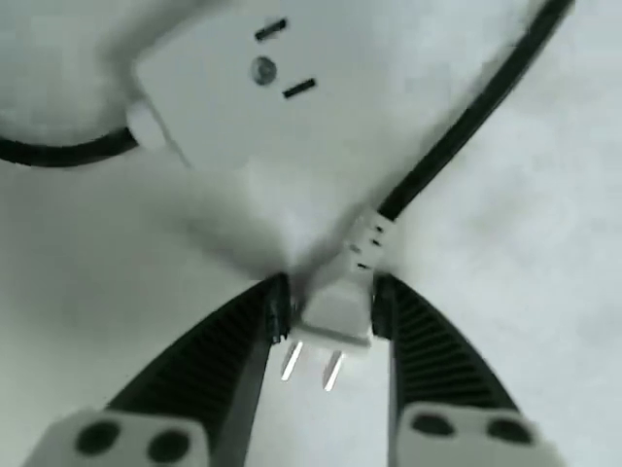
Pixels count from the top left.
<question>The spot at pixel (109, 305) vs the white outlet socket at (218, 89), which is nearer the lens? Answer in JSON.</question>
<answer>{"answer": "white outlet socket at (218, 89)"}</answer>
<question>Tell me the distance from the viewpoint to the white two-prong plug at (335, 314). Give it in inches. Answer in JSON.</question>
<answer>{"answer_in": 4.8}</answer>
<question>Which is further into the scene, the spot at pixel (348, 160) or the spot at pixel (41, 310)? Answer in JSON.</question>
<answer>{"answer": "spot at pixel (41, 310)"}</answer>
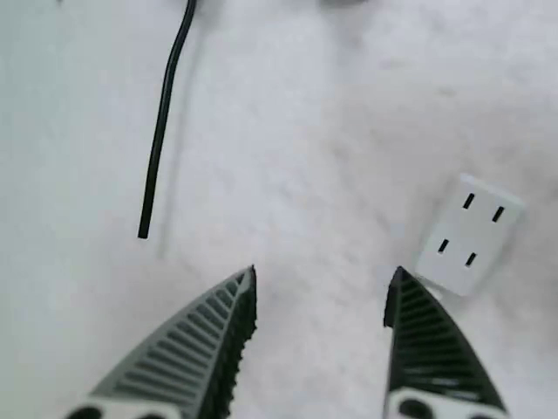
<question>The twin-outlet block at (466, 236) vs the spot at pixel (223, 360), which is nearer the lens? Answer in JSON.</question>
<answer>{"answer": "spot at pixel (223, 360)"}</answer>
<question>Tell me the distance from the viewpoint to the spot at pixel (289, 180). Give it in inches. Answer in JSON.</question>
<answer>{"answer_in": 7.4}</answer>
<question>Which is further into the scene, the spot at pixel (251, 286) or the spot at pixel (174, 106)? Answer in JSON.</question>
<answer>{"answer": "spot at pixel (174, 106)"}</answer>
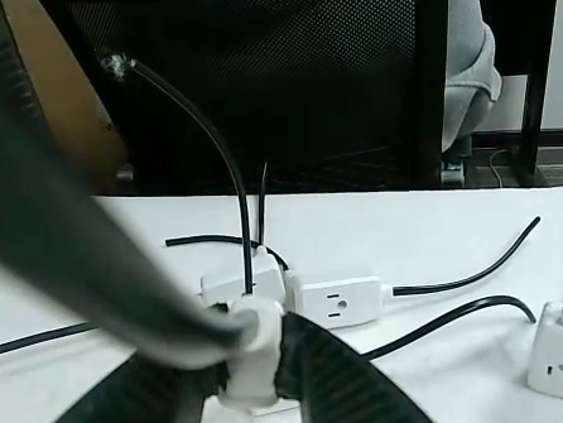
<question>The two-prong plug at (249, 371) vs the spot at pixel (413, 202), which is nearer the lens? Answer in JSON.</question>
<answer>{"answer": "two-prong plug at (249, 371)"}</answer>
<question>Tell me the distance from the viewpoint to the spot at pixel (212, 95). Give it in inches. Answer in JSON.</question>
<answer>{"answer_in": 26.3}</answer>
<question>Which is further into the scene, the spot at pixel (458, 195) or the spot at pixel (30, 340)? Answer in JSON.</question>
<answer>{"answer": "spot at pixel (458, 195)"}</answer>
